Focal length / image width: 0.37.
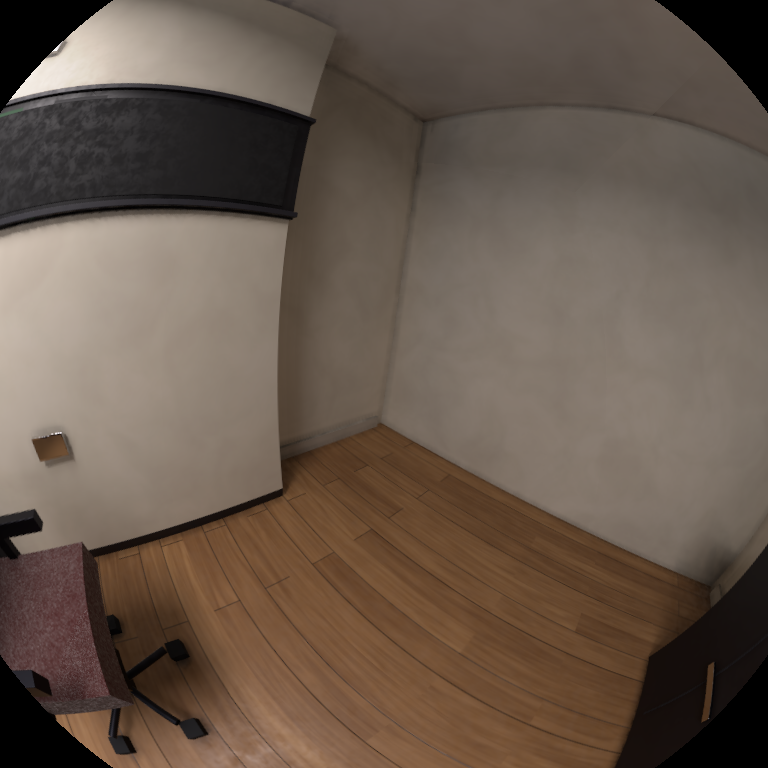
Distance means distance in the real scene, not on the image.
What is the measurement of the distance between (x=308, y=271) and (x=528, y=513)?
6.767ft

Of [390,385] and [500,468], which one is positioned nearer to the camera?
[500,468]

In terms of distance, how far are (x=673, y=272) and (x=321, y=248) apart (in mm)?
2035

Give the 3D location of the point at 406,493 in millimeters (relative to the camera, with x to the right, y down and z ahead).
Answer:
(142, 691, 1695)

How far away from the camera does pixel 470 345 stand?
182.8 cm

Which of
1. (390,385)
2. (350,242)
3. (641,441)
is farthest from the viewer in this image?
(390,385)

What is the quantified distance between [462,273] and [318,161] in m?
1.180

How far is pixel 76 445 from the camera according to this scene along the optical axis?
60.4 centimetres

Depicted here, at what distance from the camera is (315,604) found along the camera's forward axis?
907 mm

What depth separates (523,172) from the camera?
1.287 meters

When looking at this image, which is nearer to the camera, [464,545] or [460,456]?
[464,545]

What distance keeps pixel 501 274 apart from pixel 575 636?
2043 mm

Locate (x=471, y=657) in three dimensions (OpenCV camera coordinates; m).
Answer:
(0.346, 1.081, 0.707)

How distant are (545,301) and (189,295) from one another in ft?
5.801

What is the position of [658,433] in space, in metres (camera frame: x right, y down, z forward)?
(1.525, 0.275, 1.029)

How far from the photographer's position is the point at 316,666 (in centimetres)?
63.8

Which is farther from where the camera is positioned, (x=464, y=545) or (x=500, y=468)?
(x=500, y=468)

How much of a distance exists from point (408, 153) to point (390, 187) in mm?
393

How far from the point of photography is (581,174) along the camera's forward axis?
1.045 meters

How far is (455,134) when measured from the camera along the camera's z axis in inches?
59.01

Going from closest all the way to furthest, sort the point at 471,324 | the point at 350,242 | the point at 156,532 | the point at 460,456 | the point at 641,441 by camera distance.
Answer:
the point at 156,532 < the point at 641,441 < the point at 350,242 < the point at 471,324 < the point at 460,456

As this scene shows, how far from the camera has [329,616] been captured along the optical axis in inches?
34.01

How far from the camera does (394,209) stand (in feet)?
5.963
